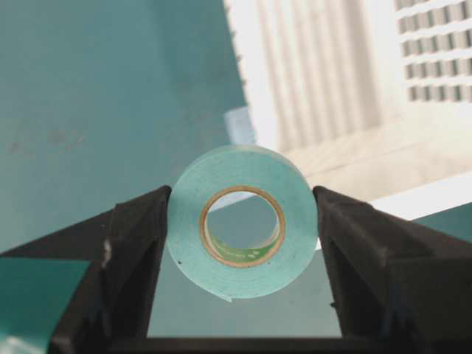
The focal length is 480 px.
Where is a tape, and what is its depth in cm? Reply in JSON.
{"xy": [230, 272], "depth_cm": 16.6}
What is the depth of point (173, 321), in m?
0.379
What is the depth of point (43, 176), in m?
0.343
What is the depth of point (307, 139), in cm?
35.8
